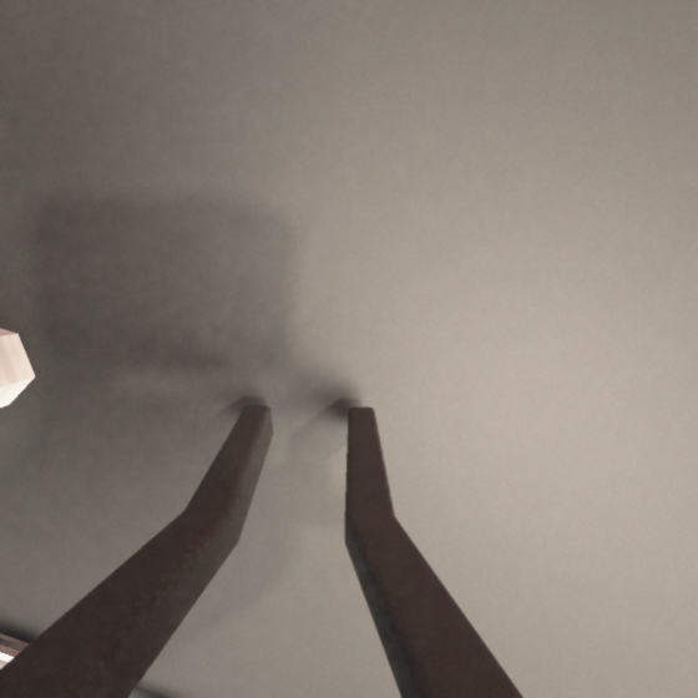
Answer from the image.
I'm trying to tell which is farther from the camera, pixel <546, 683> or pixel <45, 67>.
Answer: pixel <546, 683>
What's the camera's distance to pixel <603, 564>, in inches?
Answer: 3.6 inches
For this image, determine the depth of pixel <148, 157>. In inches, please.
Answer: 3.0 inches
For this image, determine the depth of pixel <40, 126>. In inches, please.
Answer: 2.9 inches
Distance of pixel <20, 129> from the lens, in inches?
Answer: 3.0 inches
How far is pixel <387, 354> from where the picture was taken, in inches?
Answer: 3.3 inches
